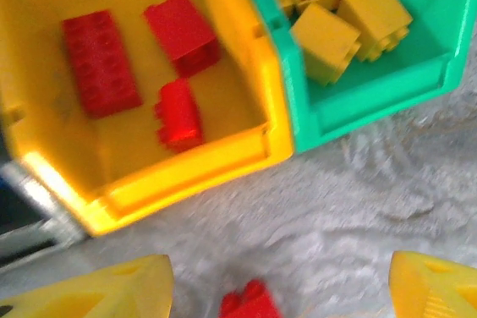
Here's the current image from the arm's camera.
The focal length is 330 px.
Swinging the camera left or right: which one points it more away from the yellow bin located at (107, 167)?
right

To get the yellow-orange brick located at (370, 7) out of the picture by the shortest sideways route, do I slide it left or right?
right

